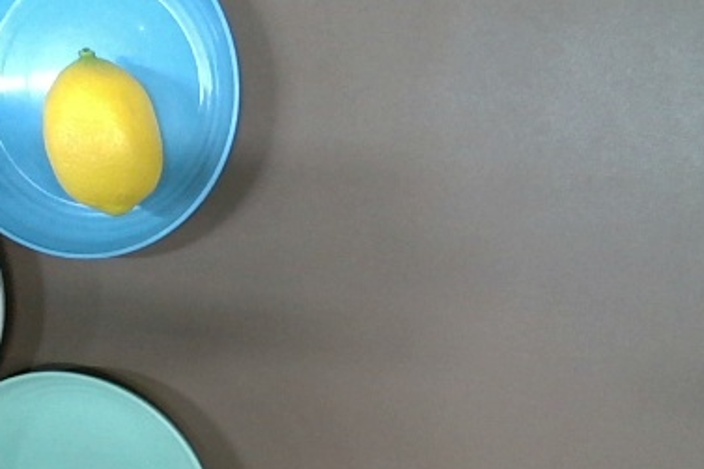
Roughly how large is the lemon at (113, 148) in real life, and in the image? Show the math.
True span ≈ 7.6 cm
Edges: (51, 86), (154, 189)
Span in the image = √((154 - 51)² + (189 - 86)²) = 146 px
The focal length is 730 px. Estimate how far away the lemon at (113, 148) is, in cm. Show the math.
Depth = focal length · true span / span in the image = 730 · 7.6 / 146 = 38.0 cm
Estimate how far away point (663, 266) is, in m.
0.409
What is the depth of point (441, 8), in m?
0.401
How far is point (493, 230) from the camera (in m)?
0.420
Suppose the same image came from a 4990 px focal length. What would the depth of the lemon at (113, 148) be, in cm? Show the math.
Depth = focal length · true span / span in the image = 4990 · 7.6 / 146 = 259.8 cm
